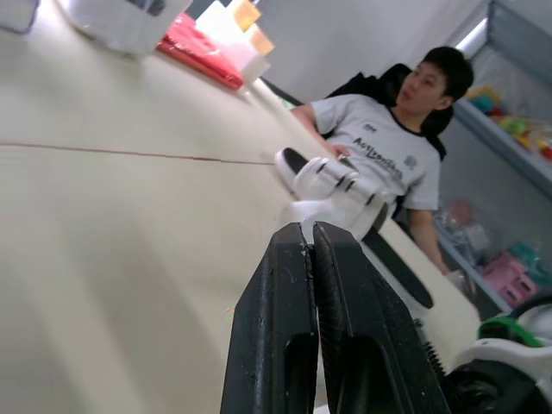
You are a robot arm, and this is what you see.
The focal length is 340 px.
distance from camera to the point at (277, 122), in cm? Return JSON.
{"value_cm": 61.0}
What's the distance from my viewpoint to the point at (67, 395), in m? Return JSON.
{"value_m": 0.114}
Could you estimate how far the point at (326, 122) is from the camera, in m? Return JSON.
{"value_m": 1.206}
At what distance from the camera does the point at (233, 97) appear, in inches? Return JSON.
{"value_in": 20.7}
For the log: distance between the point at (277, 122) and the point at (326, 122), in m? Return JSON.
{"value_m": 0.638}
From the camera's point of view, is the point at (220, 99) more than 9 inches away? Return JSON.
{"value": true}
